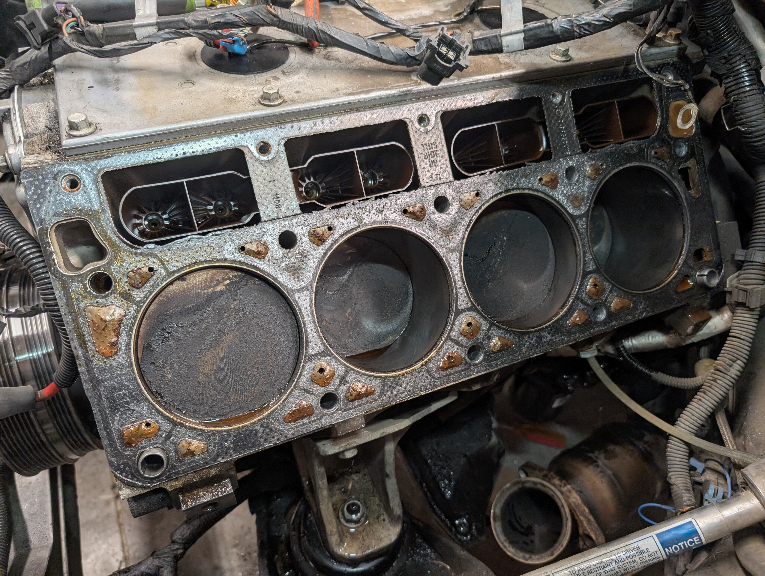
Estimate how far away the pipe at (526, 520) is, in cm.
51.8
